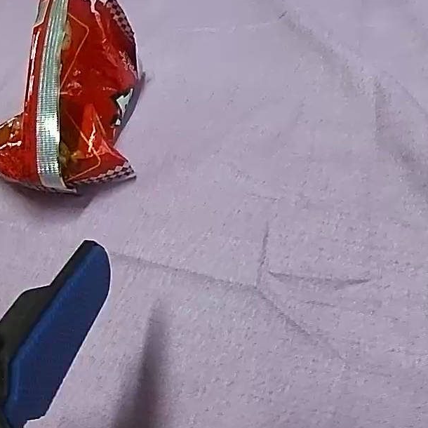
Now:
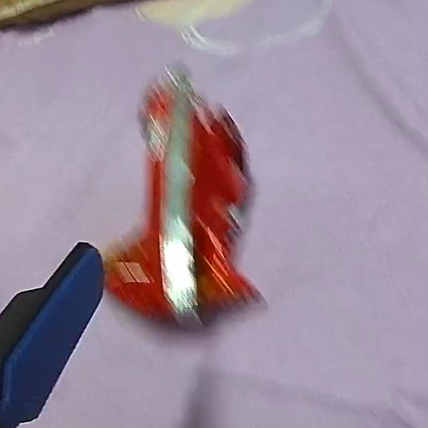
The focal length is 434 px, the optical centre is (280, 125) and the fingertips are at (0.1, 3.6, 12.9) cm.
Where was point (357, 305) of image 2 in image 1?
[231, 182]
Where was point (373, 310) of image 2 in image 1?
[247, 188]
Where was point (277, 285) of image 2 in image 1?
[157, 167]
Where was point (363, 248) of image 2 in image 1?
[243, 131]
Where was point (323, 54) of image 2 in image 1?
out of view
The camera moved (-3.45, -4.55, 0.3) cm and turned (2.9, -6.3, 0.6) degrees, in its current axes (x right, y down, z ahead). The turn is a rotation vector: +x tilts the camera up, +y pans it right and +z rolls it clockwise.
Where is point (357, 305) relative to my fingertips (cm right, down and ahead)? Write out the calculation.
Same point in image 1: (231, 182)
Lens distortion: too large to triangulate
Estimated depth: about 17.8 cm
Right of the camera: about 3.4 cm
Down from the camera: about 8.0 cm
Offset = (right, down, depth) - fingertips = (3.4, 8.0, 17.8) - (0.1, 3.6, 12.9) = (3.3, 4.4, 4.9) cm
Between the fingers? no
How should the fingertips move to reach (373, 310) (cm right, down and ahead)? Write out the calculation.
Same point in image 1: (247, 188)
Lens distortion: too large to triangulate
Estimated depth: about 17.5 cm
Right of the camera: about 4.1 cm
Down from the camera: about 8.1 cm
Offset = (right, down, depth) - fingertips = (4.1, 8.1, 17.5) - (0.1, 3.6, 12.9) = (4.0, 4.5, 4.6) cm
Between the fingers? no
